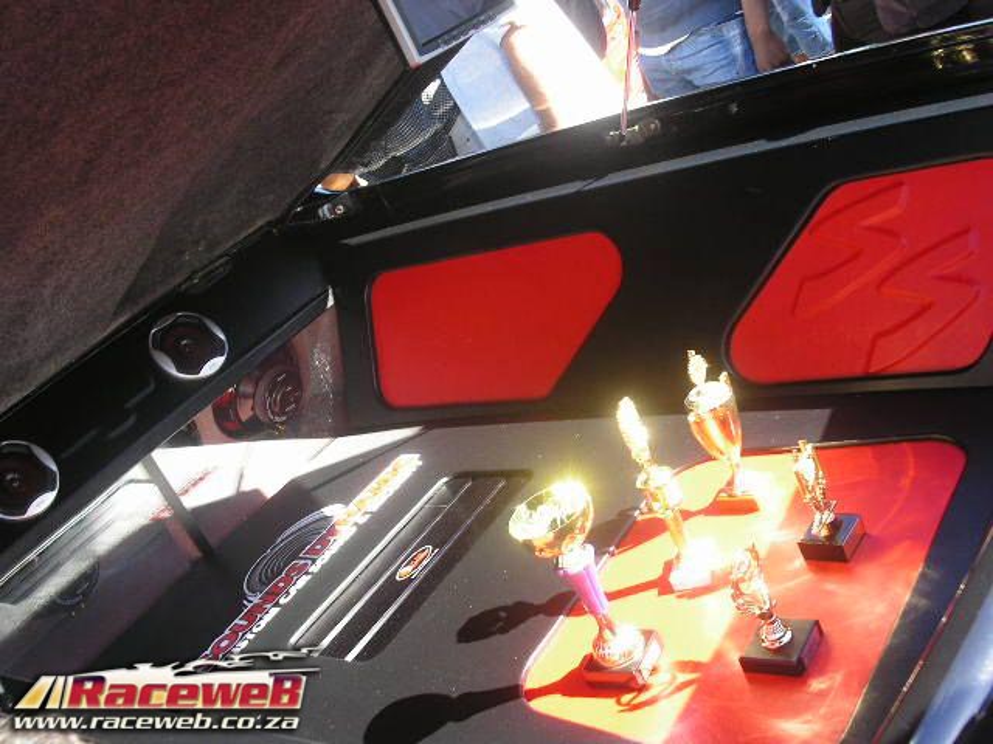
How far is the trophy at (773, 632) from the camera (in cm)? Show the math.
Edges: (755, 546), (769, 674)
True size ≈ 15.8 cm
Size in the image = sqrt((769 - 755)^2 + (674 - 546)^2) = 129 px
Focal length ≈ 1090 px
Distance = focal length * true size / size in the image = 1090 * 15.8 / 129 = 133.5 cm
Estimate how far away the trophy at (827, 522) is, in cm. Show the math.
Edges: (804, 440), (812, 561)
True size ≈ 16.5 cm
Size in the image = sqrt((812 - 804)^2 + (561 - 440)^2) = 121 px
Distance = focal length * true size / size in the image = 1090 * 16.5 / 121 = 148.6 cm
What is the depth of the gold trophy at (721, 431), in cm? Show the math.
Edges: (696, 352), (732, 511)
True size ≈ 24.7 cm
Size in the image = sqrt((732 - 696)^2 + (511 - 352)^2) = 163 px
Distance = focal length * true size / size in the image = 1090 * 24.7 / 163 = 165.2 cm
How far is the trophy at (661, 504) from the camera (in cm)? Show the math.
Edges: (626, 396), (701, 588)
True size ≈ 28.6 cm
Size in the image = sqrt((701 - 626)^2 + (588 - 396)^2) = 206 px
Distance = focal length * true size / size in the image = 1090 * 28.6 / 206 = 151.3 cm
